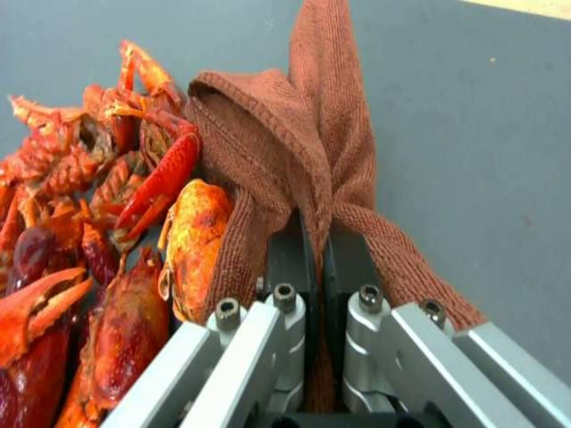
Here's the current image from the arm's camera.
<question>Do you think point column 125, row 190 or the towel located at column 285, row 137 is closer to the camera? Tell me briefly.</question>
<answer>The towel located at column 285, row 137, it seems.</answer>
<question>Does the gap between the lens and point column 310, row 117 exceed 3 inches? Write 1 for yes and 0 for no.</question>
<answer>1</answer>
<question>From where this photo was taken, how far away is point column 257, row 107 in inches? No need to be exact. Tell me briefly.</question>
<answer>Close to 5 inches.</answer>
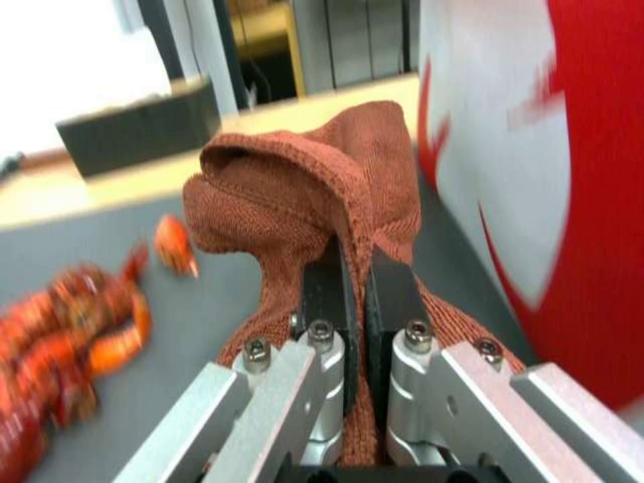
<question>Do you think point column 612, row 431 or point column 616, row 165 is closer to the camera? Tell me briefly.</question>
<answer>Point column 612, row 431, it seems.</answer>
<question>Does the gap between the lens and the rust-brown towel located at column 301, row 187 exceed 2 inches? Write 1 for yes and 0 for no.</question>
<answer>1</answer>
<question>From where this photo was taken, how far away is point column 19, row 115 in inches? No need to be exact. Tell me briefly.</question>
<answer>Close to 22 inches.</answer>
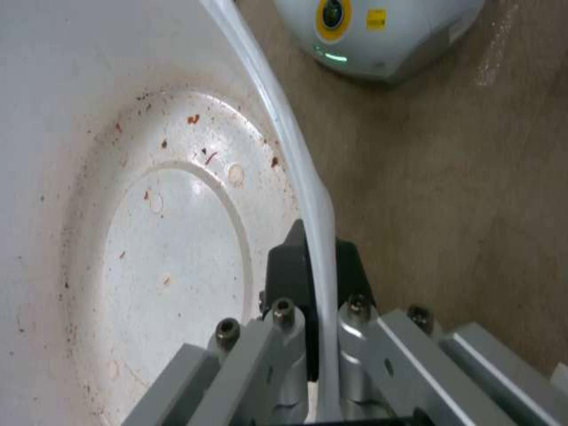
<question>Do you think point column 314, row 118 or the container located at column 148, row 224 is closer to the camera? Tell me briefly.</question>
<answer>The container located at column 148, row 224, it seems.</answer>
<question>Does the gap between the lens and point column 187, row 245 exceed 4 inches? Write 1 for yes and 0 for no.</question>
<answer>1</answer>
<question>From where this photo was taken, how far away is point column 189, row 128 in inches? No need to be exact. Tell me briefly.</question>
<answer>Close to 7 inches.</answer>
